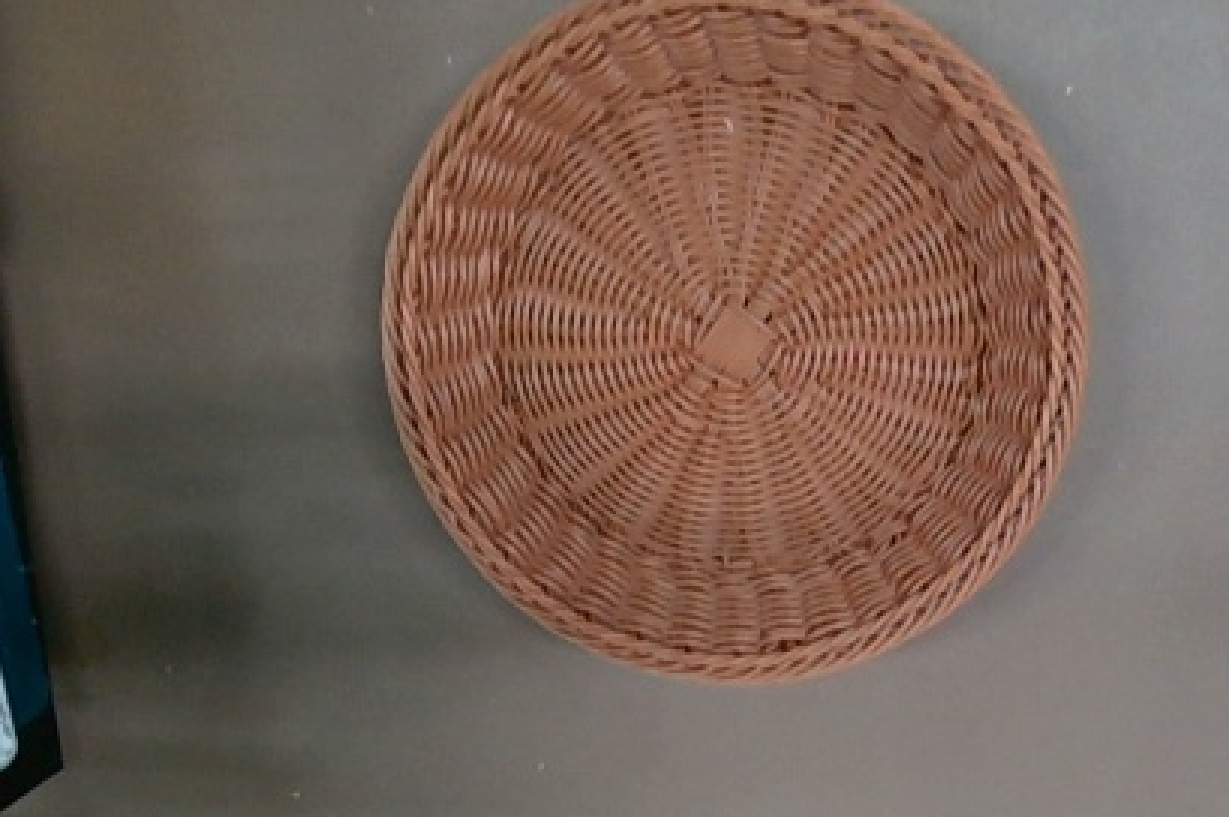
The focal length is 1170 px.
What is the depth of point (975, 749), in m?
0.595
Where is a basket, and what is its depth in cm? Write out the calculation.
Pixel: (734, 274)
Endpoints: (386, 324), (1086, 324)
Apparent span = 1086 − 386 = 700 px
Actual span ≈ 29.0 cm
Distance from the camera = focal length × actual span ÷ apparent span = 1170 × 29.0 ÷ 700 = 48.5 cm
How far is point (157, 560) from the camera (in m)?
0.582
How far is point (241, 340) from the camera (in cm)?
54.4
